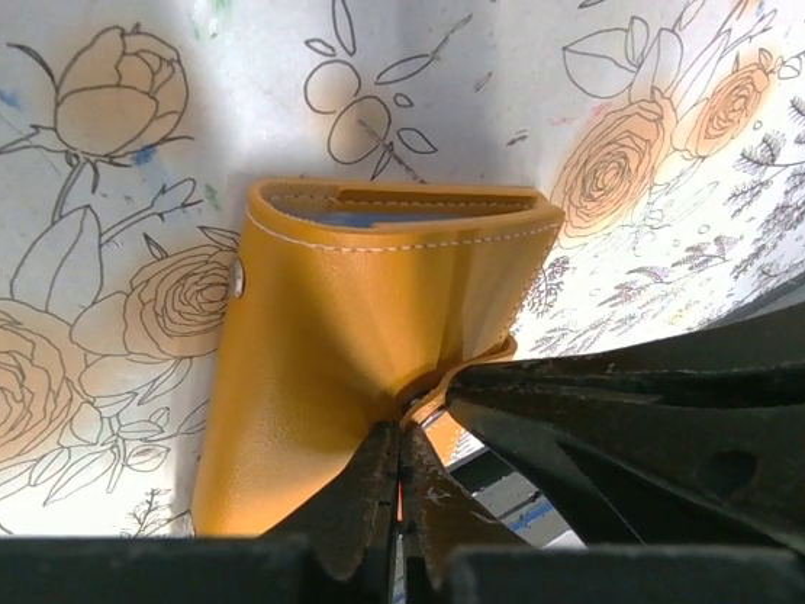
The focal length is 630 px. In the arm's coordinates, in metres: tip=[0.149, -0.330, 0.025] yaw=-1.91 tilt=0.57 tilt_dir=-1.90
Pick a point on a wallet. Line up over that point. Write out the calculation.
Wallet: at (383, 275)
Where the gripper would land: (358, 382)
Offset right in the picture: about -0.002 m
Offset up in the picture: about 0.050 m
Picture right, in the arm's axes = (cos(yaw), sin(yaw)) = (cos(-1.91), sin(-1.91)) = (-0.333, -0.943)
Picture up, in the arm's axes = (-sin(yaw), cos(yaw)) = (0.943, -0.333)
Move = offset right * picture right + offset up * picture up = -0.002 * (-0.333, -0.943) + 0.050 * (0.943, -0.333) = (0.048, -0.015) m
Target = tip + move = (0.149, -0.330) + (0.048, -0.015) = (0.197, -0.345) m
Distance to move = sqrt(0.048^2 + (-0.015)^2) = 0.050 m
Lined up before moving (within 0.02 m)? 0.050 >= 0.02, so no
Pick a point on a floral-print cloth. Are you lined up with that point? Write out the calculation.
Floral-print cloth: at (34, 141)
Where the gripper would land: (358, 382)
Offset right in the picture: about -0.045 m
Offset up in the picture: about 0.082 m
Picture right, in the arm's axes = (cos(yaw), sin(yaw)) = (cos(-1.91), sin(-1.91)) = (-0.333, -0.943)
Picture up, in the arm's axes = (-sin(yaw), cos(yaw)) = (0.943, -0.333)
Move = offset right * picture right + offset up * picture up = -0.045 * (-0.333, -0.943) + 0.082 * (0.943, -0.333) = (0.092, 0.015) m
Target = tip + move = (0.149, -0.330) + (0.092, 0.015) = (0.241, -0.315) m
Distance to move = sqrt(0.092^2 + 0.015^2) = 0.093 m
Lined up (within 0.02 m)? 0.093 >= 0.02, so no
